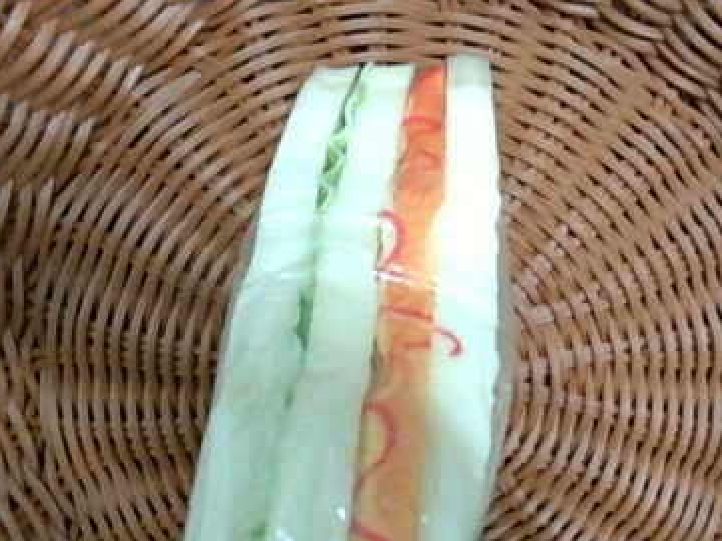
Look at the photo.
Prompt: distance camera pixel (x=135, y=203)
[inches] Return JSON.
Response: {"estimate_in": 8.7}

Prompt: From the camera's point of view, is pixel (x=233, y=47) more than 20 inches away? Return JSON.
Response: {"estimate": false}

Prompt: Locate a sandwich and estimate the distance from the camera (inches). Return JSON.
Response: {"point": [364, 387], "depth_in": 5.2}

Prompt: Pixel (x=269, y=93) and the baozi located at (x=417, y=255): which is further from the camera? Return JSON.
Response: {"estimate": null}

